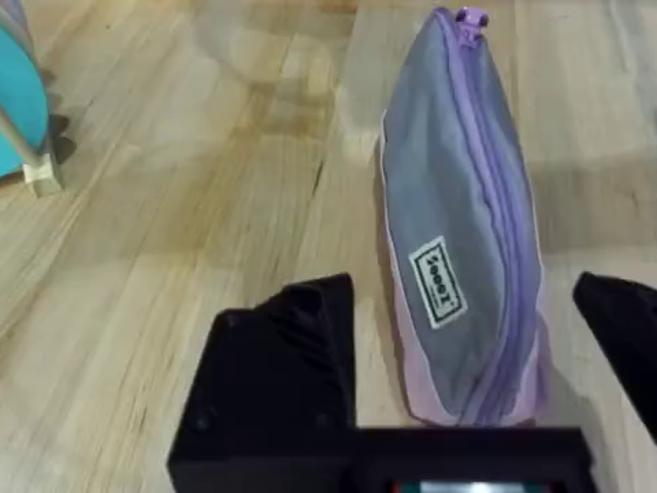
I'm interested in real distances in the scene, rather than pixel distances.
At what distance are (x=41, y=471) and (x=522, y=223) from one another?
0.781 feet

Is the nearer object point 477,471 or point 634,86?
point 477,471

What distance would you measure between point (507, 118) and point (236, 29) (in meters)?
0.261

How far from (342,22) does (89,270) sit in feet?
0.924

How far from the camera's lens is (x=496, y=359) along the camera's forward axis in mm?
196

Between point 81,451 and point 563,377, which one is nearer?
point 81,451

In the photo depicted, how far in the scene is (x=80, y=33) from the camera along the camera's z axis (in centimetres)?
40.4

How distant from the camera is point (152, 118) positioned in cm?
35.5

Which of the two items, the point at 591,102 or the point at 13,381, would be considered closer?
the point at 13,381

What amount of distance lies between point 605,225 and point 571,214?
0.022 metres

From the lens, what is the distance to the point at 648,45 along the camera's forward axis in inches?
16.32

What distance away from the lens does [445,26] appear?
25.9cm

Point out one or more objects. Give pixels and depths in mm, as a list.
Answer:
- small white sewn label (435, 264): 226 mm
- purple zipper (496, 206): 204 mm

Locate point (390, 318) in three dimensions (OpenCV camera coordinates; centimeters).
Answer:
(3.5, 4.0, 27.5)

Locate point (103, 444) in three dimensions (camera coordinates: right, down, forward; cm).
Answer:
(-10.6, 9.3, 23.8)

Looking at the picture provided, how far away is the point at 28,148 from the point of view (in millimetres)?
298

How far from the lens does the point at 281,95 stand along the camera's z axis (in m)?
0.370

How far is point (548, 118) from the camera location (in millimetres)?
364
